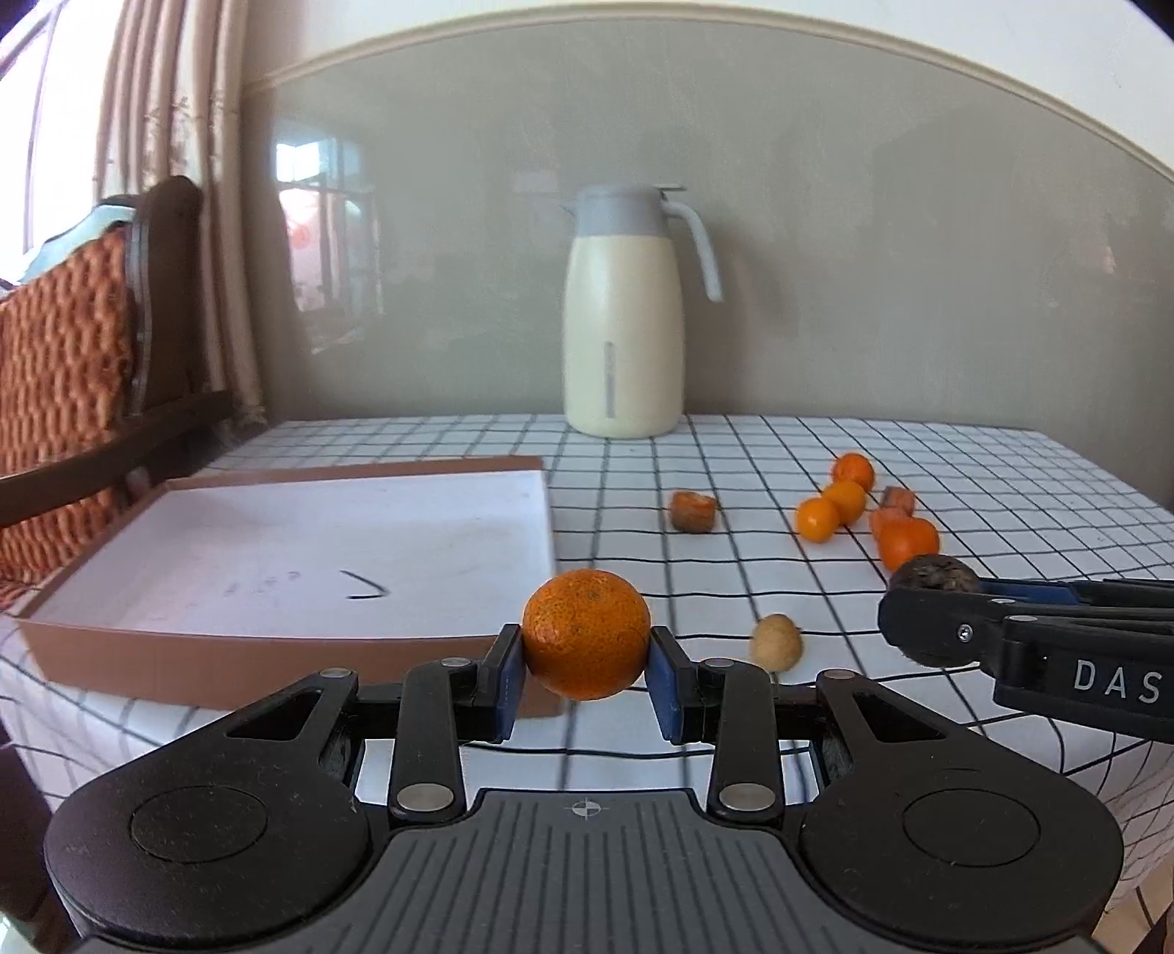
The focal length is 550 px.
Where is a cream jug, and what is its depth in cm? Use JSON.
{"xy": [624, 316], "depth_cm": 53.1}
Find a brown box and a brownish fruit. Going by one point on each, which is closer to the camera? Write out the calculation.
Brown box: at (294, 573), depth ≈ 33.1 cm
Brownish fruit: at (692, 511), depth ≈ 37.9 cm
Comparison: 33.1 < 37.9
Closer: brown box
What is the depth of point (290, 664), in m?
0.204
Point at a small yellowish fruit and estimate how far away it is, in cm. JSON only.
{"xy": [775, 641], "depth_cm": 23.7}
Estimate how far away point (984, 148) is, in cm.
50.4
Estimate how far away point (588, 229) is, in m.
0.518
